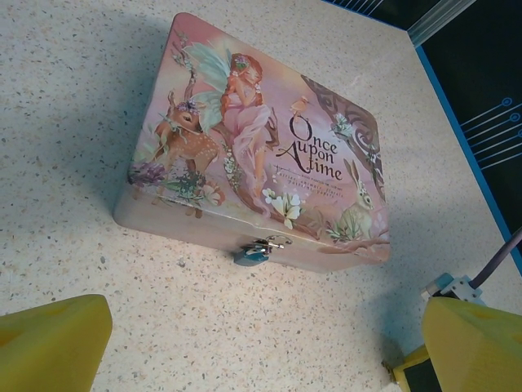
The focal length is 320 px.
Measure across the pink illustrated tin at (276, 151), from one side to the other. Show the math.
True span ≈ 19.7 cm
Edge pixels: (240, 263), (301, 75)
Span in pixels = sqrt((301 - 240)^2 + (263 - 75)^2) = 198 px
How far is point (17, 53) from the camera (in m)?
0.273
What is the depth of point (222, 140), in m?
0.245
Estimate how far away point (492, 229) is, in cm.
61.3
